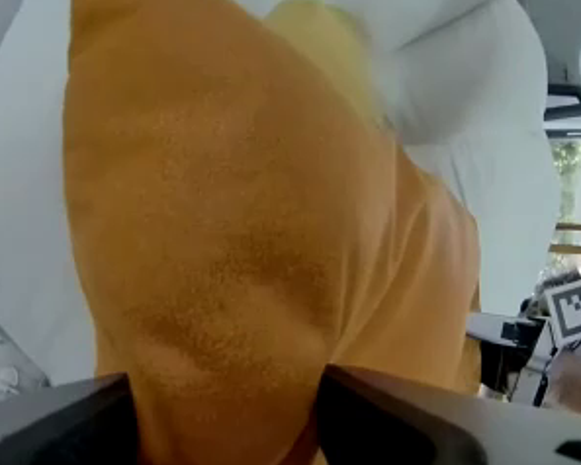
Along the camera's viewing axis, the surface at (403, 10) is 32 centimeters out.
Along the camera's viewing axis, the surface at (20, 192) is 16 centimeters out.
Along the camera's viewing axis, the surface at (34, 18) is 14 centimeters out.
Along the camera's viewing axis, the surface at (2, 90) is 14 centimeters out.
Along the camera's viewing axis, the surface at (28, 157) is 16 centimeters out.
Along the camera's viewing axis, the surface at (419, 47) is 39 centimeters out.
